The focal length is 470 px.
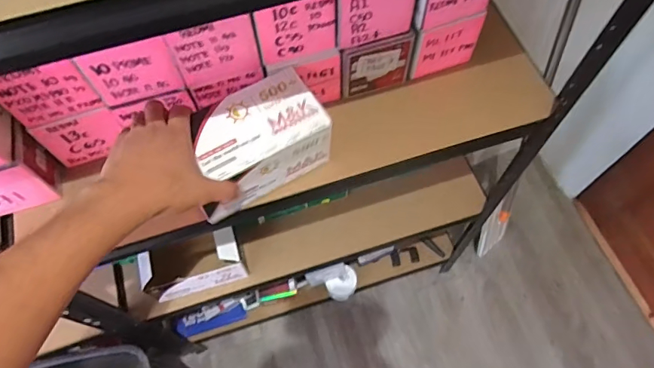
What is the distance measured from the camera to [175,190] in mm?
442

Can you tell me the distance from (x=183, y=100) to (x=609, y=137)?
1.063 metres

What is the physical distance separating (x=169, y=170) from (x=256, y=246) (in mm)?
506

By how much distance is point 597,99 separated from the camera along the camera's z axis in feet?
3.730

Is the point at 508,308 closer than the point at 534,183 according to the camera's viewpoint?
Yes

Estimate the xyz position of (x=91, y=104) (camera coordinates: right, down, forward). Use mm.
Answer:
(-273, -92, 541)

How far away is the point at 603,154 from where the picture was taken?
1212 millimetres

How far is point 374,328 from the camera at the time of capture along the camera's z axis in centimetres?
131.2

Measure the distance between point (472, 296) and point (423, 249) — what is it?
0.248m

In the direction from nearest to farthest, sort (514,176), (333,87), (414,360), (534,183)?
1. (333,87)
2. (514,176)
3. (414,360)
4. (534,183)

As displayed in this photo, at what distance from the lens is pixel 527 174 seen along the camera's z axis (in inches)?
57.74

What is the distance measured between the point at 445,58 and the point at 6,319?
0.573m

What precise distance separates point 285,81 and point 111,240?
270 mm

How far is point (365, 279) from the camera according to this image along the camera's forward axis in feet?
4.009

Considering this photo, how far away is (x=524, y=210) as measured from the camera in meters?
1.472

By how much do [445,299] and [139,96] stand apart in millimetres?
1067

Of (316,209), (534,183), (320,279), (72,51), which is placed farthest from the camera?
(534,183)

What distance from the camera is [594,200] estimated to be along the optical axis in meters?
1.316

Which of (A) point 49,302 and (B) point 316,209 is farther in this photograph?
(B) point 316,209

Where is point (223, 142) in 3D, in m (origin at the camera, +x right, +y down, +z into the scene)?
(-0.116, -0.046, 0.523)

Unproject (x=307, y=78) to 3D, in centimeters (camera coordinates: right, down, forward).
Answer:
(-2.5, -13.5, 59.7)

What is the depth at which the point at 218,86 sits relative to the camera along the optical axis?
1.891 feet

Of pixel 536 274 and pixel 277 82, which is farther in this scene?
pixel 536 274
